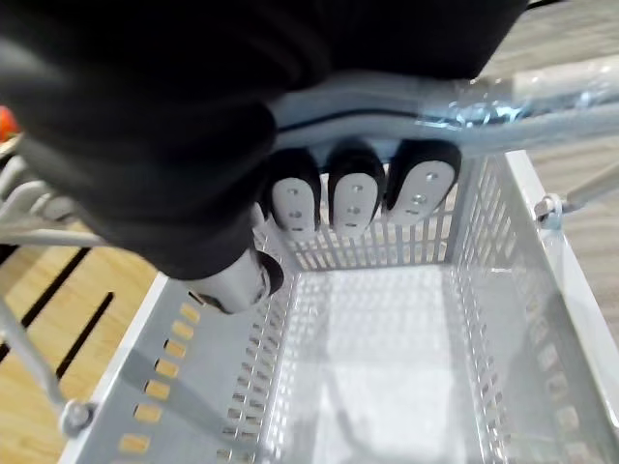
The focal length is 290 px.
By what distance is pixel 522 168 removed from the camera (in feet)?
0.572

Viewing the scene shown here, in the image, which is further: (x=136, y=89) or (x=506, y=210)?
(x=506, y=210)

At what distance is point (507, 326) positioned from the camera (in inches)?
7.57

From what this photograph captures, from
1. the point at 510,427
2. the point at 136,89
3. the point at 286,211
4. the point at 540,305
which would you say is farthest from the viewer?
the point at 510,427

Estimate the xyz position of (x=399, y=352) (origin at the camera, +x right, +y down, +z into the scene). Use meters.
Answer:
(0.109, 0.121, 0.324)

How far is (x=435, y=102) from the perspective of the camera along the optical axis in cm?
7.1

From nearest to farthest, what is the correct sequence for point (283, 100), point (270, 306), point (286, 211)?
1. point (283, 100)
2. point (286, 211)
3. point (270, 306)

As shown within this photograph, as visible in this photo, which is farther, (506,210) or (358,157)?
(506,210)

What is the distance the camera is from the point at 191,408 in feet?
0.731

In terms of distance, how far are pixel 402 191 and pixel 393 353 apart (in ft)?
0.929

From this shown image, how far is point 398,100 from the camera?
7.1 cm

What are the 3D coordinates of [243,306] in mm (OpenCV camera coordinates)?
(-21, 22, 103)

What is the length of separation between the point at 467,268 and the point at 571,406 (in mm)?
194

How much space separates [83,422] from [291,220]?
0.171 m

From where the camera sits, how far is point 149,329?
0.650 feet

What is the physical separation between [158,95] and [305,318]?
0.358m

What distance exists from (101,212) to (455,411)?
332 mm

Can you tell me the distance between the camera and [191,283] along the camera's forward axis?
0.278ft

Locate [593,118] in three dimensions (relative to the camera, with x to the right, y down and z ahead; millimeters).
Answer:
(70, -30, 69)

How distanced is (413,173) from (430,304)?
30.1 cm

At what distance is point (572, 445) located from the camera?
0.123 m

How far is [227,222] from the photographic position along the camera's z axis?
69 millimetres

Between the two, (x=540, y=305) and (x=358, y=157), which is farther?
(x=540, y=305)
